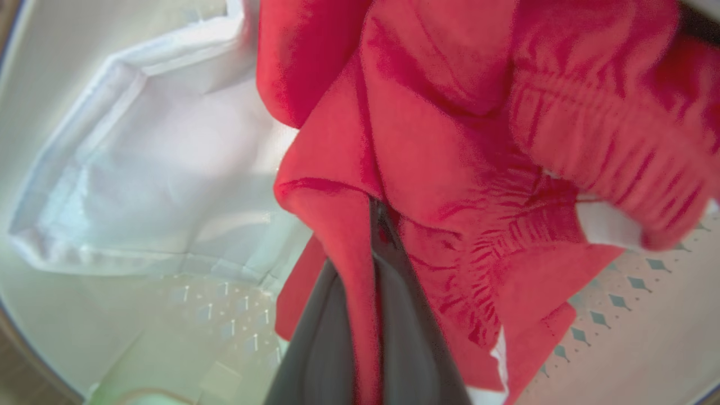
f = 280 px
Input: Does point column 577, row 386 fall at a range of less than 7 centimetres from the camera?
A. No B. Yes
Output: A
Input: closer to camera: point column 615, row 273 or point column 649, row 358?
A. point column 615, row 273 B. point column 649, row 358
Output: B
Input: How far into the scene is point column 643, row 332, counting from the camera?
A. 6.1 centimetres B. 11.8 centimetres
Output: B
